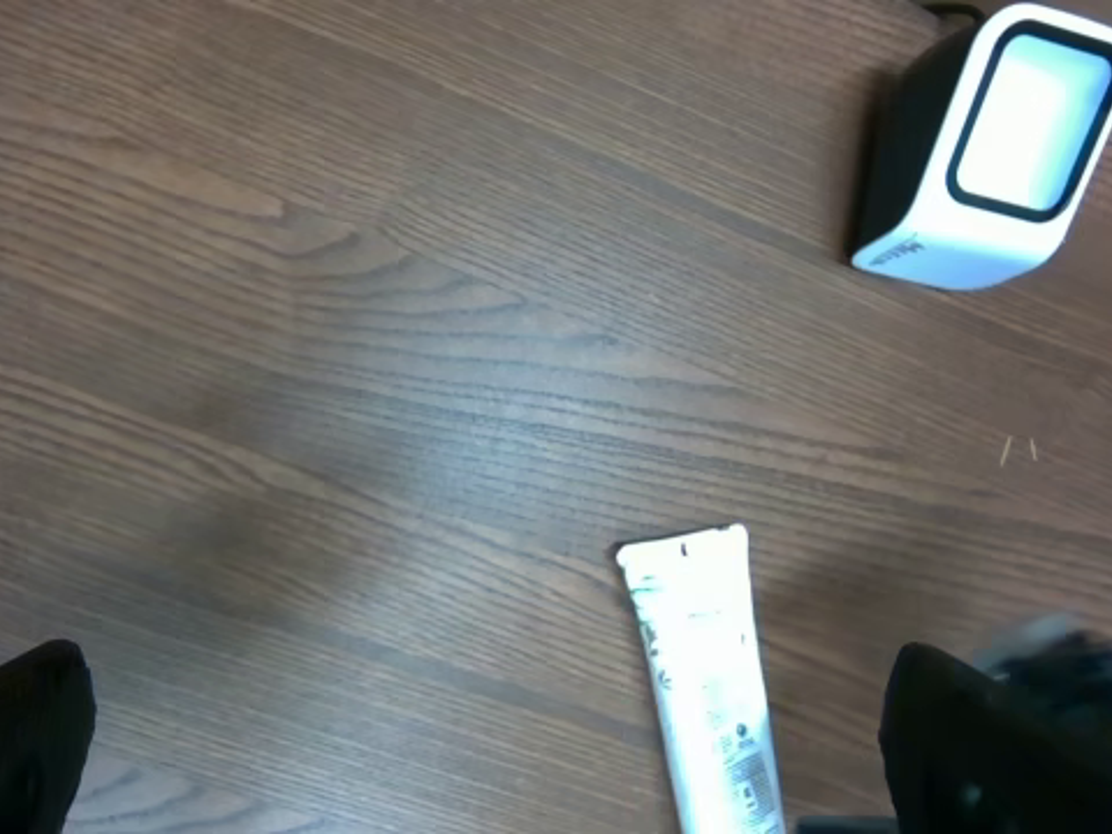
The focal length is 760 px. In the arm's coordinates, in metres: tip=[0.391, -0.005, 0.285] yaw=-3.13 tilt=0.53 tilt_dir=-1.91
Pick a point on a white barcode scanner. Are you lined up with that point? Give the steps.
White barcode scanner: pixel (999, 114)
Where the gripper would land: (359, 506)
Error right in the picture ≈ 0.298 m
Error up in the picture ≈ 0.194 m
Picture right, in the arm's axes = (cos(yaw), sin(yaw)) = (cos(-3.13), sin(-3.13)) = (-1.000, -0.012)
Picture up, in the arm's axes = (-sin(yaw), cos(yaw)) = (0.012, -1.000)
Move = error right × picture right + error up × picture up = 0.298 × (-1.000, -0.012) + 0.194 × (0.012, -1.000) = (-0.296, -0.198) m
Goal = tip + move = (0.391, -0.005) + (-0.296, -0.198) = (0.095, -0.203) m
Distance to move = √((-0.296)² + (-0.198)²) = 0.356 m
Lined up (within 0.02 m)? 0.356 ≥ 0.02, so no
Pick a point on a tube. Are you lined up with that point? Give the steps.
Tube: pixel (686, 571)
Where the gripper would land: (359, 506)
Error right in the picture ≈ 0.176 m
Error up in the picture ≈ -0.035 m
Picture right, in the arm's axes = (cos(yaw), sin(yaw)) = (cos(-3.13), sin(-3.13)) = (-1.000, -0.012)
Picture up, in the arm's axes = (-sin(yaw), cos(yaw)) = (0.012, -1.000)
Move = error right × picture right + error up × picture up = 0.176 × (-1.000, -0.012) + (-0.035) × (0.012, -1.000) = (-0.176, 0.033) m
Goal = tip + move = (0.391, -0.005) + (-0.176, 0.033) = (0.215, 0.028) m
Distance to move = √((-0.176)² + 0.033²) = 0.179 m
Lined up (within 0.02 m)? 0.179 ≥ 0.02, so no
